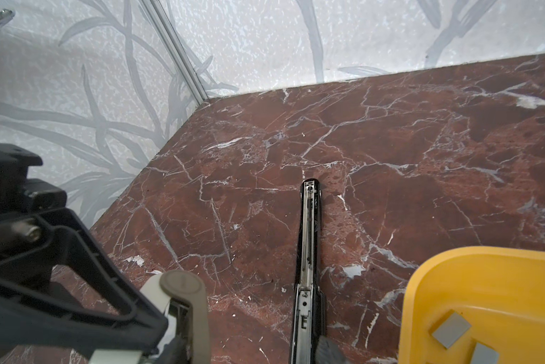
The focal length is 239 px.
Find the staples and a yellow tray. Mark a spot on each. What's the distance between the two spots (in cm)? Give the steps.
Staples: at (451, 329), depth: about 19.1 cm
Yellow tray: at (469, 270), depth: about 17.4 cm
Gap in the image plane: about 4.9 cm
Depth gap = 19.1 - 17.4 = 1.7 cm
Straight-line distance = sqrt(gap in the image plane^2 + depth gap^2) = sqrt(4.9^2 + 1.7^2) = 5.2 cm
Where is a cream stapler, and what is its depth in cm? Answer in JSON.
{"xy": [181, 288], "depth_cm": 12.9}
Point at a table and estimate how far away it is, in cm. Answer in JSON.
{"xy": [433, 145], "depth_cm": 30.8}
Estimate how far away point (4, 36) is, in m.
0.44
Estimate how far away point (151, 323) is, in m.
0.10
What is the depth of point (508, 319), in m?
0.18
